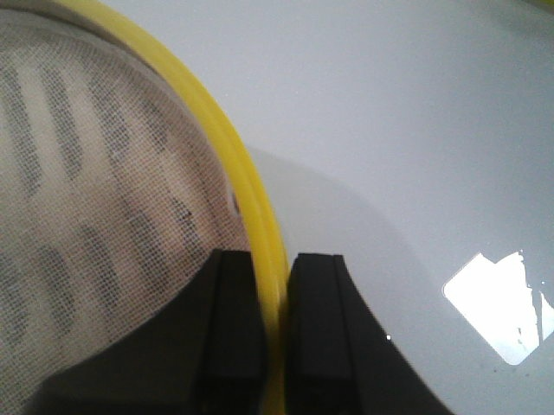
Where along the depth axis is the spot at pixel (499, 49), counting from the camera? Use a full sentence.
The spot at pixel (499, 49) has a depth from the camera of 9 inches.
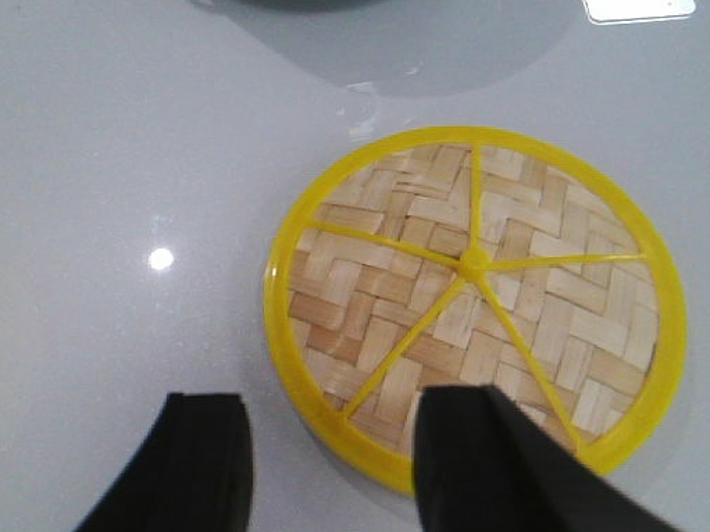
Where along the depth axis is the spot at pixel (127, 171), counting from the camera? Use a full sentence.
The spot at pixel (127, 171) has a depth from the camera of 17 inches.
